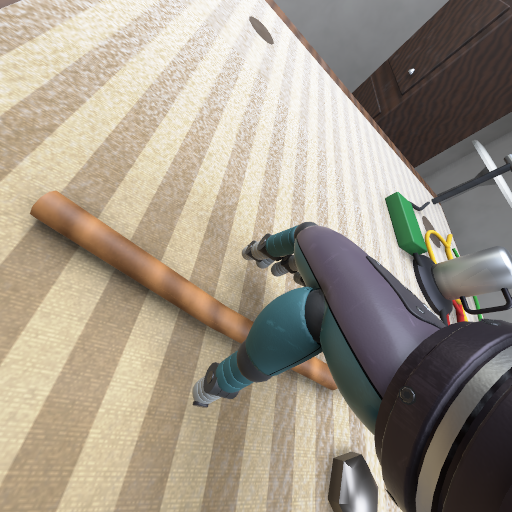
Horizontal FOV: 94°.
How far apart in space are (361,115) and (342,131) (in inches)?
10.62

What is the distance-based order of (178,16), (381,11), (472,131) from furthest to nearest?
(381,11) > (472,131) > (178,16)

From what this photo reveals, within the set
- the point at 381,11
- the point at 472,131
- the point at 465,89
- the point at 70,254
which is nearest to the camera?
the point at 70,254

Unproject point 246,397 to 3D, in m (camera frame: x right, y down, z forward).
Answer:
(-0.008, 0.119, 0.202)

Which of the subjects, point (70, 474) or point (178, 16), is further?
point (178, 16)

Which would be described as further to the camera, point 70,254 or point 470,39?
point 470,39

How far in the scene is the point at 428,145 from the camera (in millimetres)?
1271

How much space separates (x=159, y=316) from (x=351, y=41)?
2543mm

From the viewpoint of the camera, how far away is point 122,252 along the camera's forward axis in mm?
164

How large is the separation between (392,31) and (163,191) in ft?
8.224

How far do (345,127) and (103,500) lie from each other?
0.774 m

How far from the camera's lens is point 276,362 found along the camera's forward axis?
10.5cm

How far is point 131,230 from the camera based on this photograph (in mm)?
194

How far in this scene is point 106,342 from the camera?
15.8cm

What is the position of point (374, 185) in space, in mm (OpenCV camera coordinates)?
(304, -181, 615)

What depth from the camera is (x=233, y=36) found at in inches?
17.09

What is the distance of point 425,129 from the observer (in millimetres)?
1207

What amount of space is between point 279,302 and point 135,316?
12.2cm

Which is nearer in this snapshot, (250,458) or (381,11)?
(250,458)

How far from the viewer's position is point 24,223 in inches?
6.07

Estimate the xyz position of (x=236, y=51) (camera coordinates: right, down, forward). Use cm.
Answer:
(-3.4, -35.9, 42.0)

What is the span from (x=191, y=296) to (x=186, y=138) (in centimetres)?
18.7

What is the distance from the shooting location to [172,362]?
17.7 centimetres
